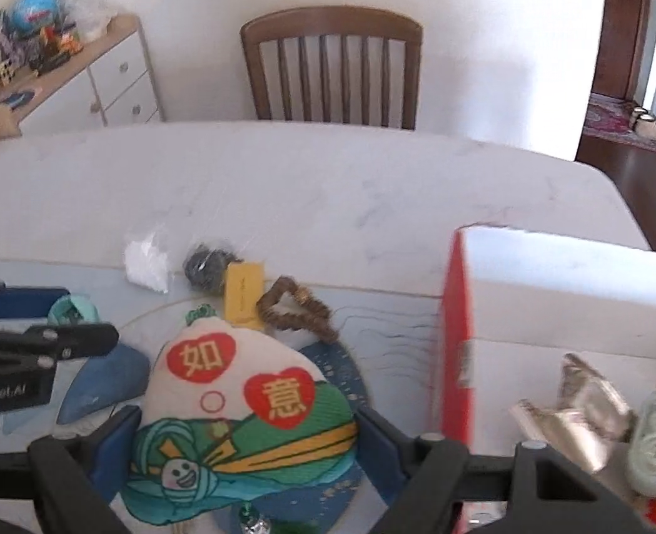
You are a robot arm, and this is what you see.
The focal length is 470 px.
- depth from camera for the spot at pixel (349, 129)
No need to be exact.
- 61 centimeters
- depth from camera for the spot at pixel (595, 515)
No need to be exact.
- 6 centimeters
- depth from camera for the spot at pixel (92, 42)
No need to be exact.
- 103 centimeters
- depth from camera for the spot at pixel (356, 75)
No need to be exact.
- 116 centimeters
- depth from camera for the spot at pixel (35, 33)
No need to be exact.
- 94 centimeters
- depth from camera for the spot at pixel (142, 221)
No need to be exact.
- 49 centimeters
